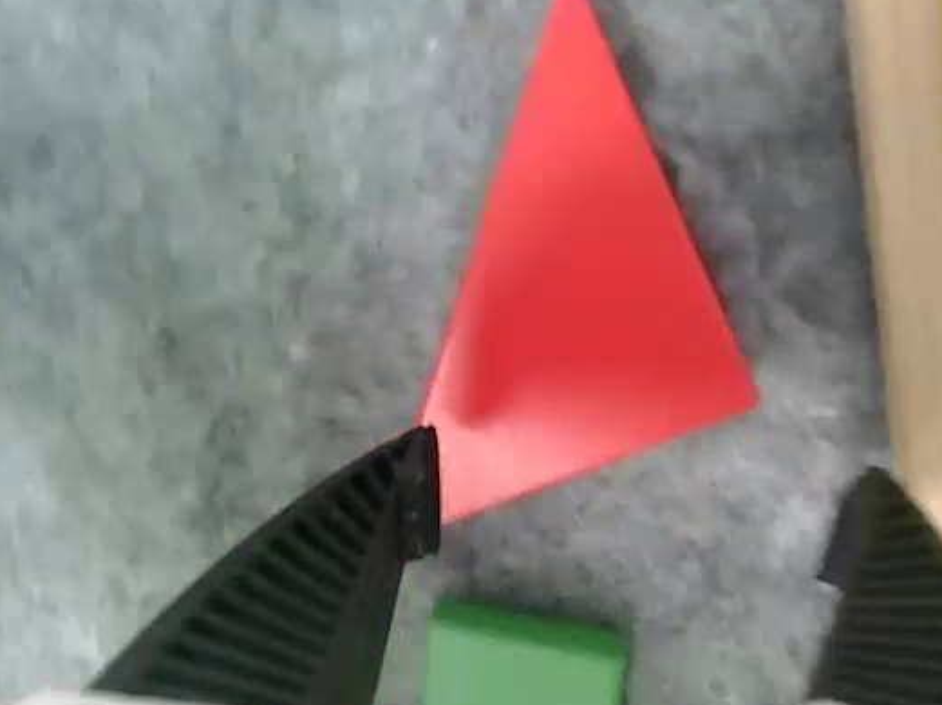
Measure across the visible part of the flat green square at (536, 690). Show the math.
Real span ≈ 3.5 cm
Endpoints: (426, 679), (622, 699)
Span in pixels = √((622 − 426)² + (699 − 679)²) = 197 px
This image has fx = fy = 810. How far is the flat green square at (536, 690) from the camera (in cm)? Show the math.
Depth = focal length × real span ÷ span in pixels = 810 × 3.5 ÷ 197 = 14.4 cm
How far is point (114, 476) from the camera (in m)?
0.16
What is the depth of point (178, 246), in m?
0.15
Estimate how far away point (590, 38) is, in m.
0.12
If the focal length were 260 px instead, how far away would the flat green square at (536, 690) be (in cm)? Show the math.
Depth = focal length × real span ÷ span in pixels = 260 × 3.5 ÷ 197 = 4.6 cm
